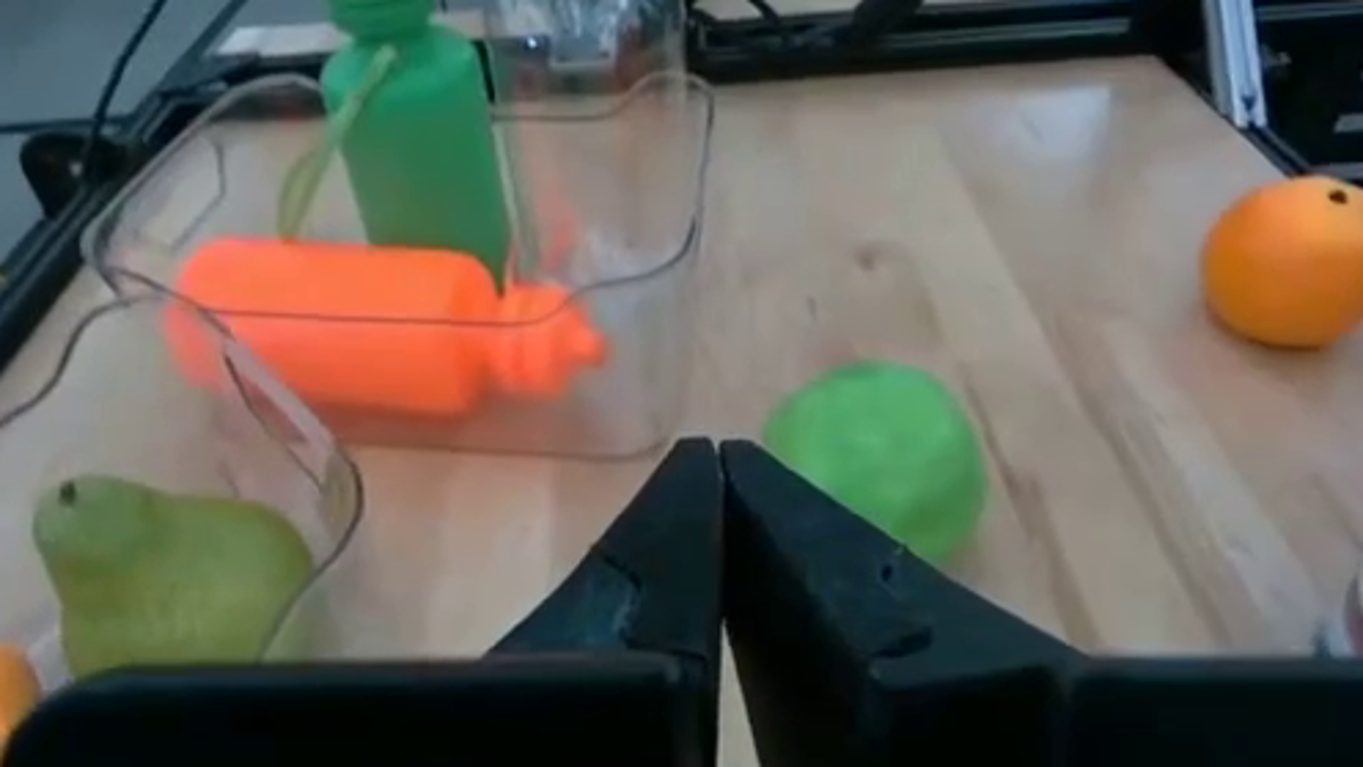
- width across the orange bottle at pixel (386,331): 7.0 centimetres
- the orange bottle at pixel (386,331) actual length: 16.3 centimetres
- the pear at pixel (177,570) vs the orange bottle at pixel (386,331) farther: The orange bottle
